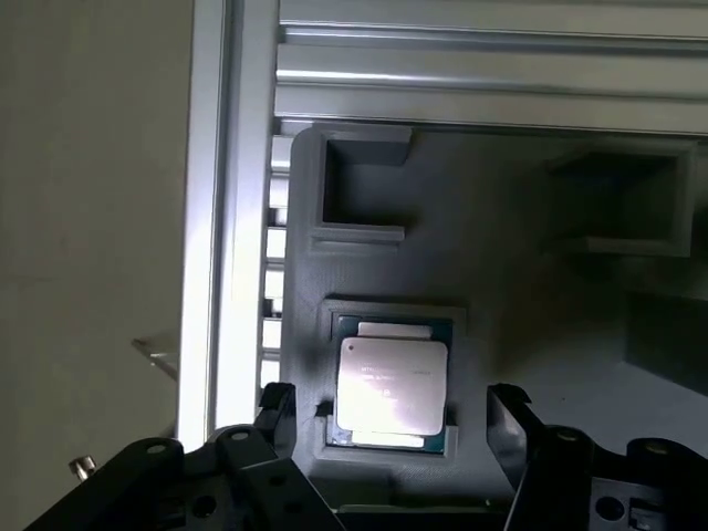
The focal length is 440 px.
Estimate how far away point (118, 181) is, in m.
1.07
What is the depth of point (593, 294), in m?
0.18
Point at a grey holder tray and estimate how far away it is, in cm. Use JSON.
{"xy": [499, 245], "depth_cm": 18.0}
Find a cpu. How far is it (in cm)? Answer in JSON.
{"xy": [393, 385], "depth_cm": 16.8}
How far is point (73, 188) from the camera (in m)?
1.07
